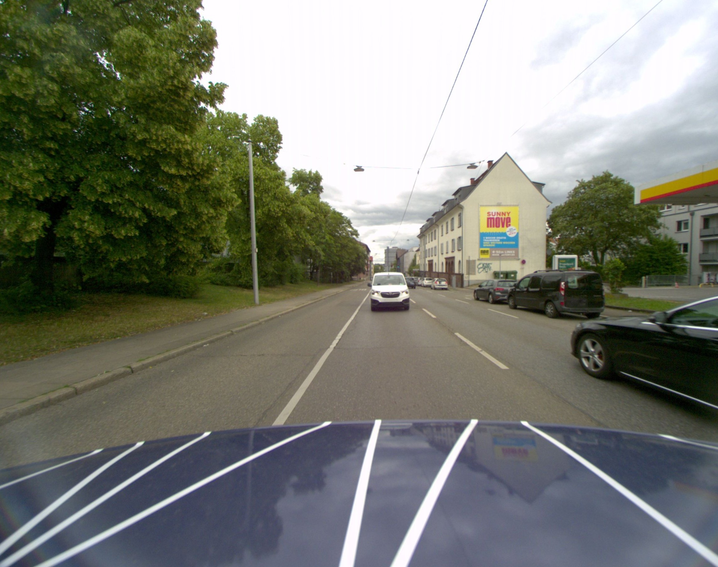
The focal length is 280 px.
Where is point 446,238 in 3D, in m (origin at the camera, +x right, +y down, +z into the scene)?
(14.30, -7.27, 44.80)

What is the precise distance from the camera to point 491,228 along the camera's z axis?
34.1 m

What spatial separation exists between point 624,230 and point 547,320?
30946 millimetres

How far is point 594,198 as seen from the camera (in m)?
34.5

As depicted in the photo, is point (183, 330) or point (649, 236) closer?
point (183, 330)

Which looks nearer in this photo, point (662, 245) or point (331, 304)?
point (331, 304)

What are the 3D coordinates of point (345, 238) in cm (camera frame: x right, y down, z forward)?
(-170, -653, 4146)

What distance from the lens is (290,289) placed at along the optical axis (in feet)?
88.8

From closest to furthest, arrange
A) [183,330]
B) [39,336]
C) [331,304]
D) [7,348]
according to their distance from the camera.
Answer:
[7,348], [39,336], [183,330], [331,304]

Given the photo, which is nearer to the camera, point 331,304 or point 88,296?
point 88,296

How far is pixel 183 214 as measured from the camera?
829 cm

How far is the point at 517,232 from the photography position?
3379 centimetres

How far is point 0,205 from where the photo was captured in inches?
212

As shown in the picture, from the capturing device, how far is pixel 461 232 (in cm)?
3640

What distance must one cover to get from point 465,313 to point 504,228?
91.0 ft

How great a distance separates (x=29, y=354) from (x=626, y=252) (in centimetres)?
5039

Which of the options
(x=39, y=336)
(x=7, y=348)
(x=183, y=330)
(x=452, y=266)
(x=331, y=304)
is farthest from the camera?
(x=452, y=266)

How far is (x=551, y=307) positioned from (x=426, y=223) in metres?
59.4

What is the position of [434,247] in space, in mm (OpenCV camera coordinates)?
(15200, -7205, 55263)

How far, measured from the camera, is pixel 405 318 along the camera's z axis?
1040 cm

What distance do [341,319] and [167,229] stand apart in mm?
6527

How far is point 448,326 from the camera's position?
27.8 feet

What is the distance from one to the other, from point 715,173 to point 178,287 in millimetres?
22322
